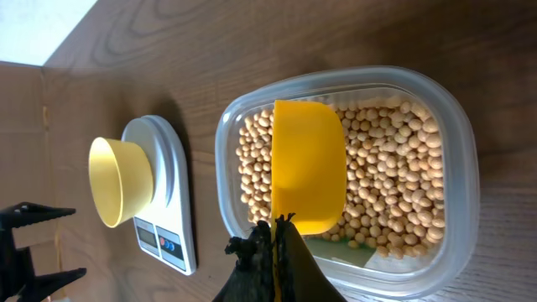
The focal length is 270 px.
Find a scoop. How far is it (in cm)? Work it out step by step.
Pixel: (308, 142)
Edges: (309, 101), (309, 233)
Size in the image = 233 - 101 = 132 px
True size ~ 5.8 cm
Distance from the camera = focal length * true size / size in the image = 270 * 5.8 / 132 = 11.9 cm
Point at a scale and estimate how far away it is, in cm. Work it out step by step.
Pixel: (163, 223)
Edges: (149, 115), (170, 267)
Size in the image = sqrt((170 - 149)**2 + (267 - 115)**2) = 153 px
True size ~ 22.1 cm
Distance from the camera = focal length * true size / size in the image = 270 * 22.1 / 153 = 39.0 cm
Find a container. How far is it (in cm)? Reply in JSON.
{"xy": [409, 278], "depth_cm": 13.1}
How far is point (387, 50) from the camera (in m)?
0.195
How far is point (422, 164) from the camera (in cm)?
14.2
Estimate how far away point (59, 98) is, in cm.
80.5
